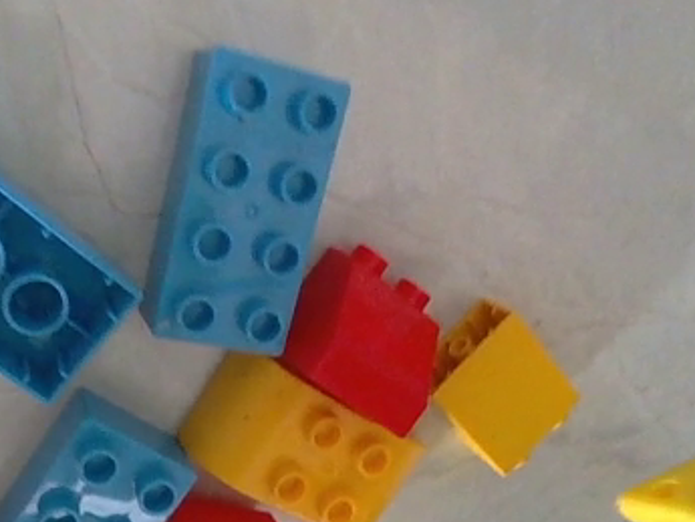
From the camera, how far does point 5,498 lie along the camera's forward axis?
182 mm

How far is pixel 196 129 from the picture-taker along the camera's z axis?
0.543 ft

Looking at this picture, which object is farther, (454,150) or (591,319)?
(591,319)

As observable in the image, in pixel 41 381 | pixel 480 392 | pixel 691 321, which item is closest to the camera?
pixel 41 381

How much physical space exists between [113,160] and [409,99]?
75 millimetres

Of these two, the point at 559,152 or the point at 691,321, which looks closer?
the point at 559,152

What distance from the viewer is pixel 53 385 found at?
162 millimetres

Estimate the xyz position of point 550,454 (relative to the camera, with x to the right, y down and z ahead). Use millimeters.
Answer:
(64, 61, 250)

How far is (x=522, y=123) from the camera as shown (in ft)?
0.720

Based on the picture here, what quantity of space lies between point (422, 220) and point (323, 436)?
0.063 metres

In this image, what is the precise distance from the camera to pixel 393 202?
209 mm

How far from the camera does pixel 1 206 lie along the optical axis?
0.155 meters

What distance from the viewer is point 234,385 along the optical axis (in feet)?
0.632

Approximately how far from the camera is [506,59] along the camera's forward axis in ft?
0.699

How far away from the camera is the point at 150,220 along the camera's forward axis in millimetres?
184

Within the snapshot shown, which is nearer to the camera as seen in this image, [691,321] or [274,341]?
[274,341]

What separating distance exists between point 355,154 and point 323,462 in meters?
0.078

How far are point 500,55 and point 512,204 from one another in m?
0.039

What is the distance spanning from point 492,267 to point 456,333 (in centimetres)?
2.1

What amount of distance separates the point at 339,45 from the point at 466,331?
0.084 m

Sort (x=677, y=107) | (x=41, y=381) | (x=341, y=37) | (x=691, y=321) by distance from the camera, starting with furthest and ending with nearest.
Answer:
(x=691, y=321)
(x=677, y=107)
(x=341, y=37)
(x=41, y=381)

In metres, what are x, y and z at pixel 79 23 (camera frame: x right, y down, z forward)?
(-0.058, -0.051, 0.170)

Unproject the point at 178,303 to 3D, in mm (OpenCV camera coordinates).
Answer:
(-36, 9, 168)
